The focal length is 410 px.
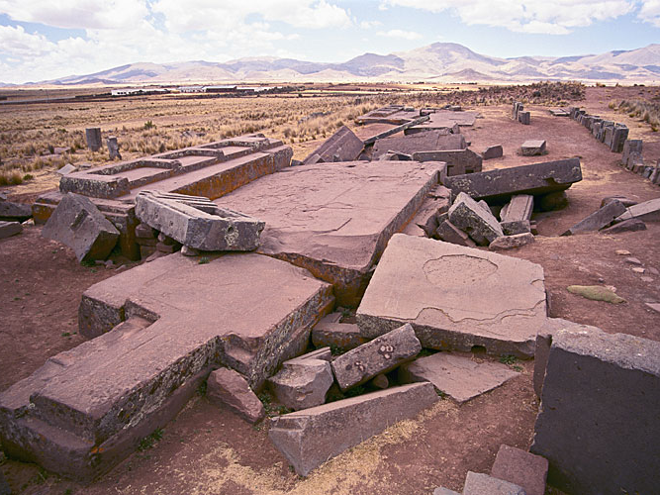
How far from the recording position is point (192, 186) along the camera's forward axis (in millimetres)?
6761

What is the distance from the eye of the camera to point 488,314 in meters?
3.71

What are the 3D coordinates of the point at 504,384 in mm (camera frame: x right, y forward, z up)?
(1345, 3168, -1058)

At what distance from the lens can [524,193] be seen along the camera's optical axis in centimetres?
827

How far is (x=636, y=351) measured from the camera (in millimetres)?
2178

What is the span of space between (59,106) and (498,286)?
54.9 metres

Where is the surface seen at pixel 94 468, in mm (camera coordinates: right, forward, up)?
(-1409, 2488, -1323)

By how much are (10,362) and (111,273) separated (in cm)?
196

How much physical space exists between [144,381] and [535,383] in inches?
105

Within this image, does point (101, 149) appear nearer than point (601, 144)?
No

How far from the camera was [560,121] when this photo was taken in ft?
60.9

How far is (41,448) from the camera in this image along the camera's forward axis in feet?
8.42

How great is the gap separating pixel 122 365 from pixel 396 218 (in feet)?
12.5

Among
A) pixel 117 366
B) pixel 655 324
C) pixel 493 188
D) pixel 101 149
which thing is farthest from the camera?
pixel 101 149

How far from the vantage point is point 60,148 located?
55.3 ft

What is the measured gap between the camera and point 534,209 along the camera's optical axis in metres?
8.68

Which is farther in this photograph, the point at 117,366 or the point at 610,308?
the point at 610,308

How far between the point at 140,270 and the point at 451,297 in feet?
10.9

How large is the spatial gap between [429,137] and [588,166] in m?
4.37

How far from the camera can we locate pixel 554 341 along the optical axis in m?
2.30

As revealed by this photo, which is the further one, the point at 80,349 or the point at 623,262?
the point at 623,262

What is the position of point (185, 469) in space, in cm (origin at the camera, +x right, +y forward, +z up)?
(-90, 258, -138)

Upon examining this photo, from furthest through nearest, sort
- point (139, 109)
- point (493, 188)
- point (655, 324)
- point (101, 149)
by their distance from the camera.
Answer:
1. point (139, 109)
2. point (101, 149)
3. point (493, 188)
4. point (655, 324)
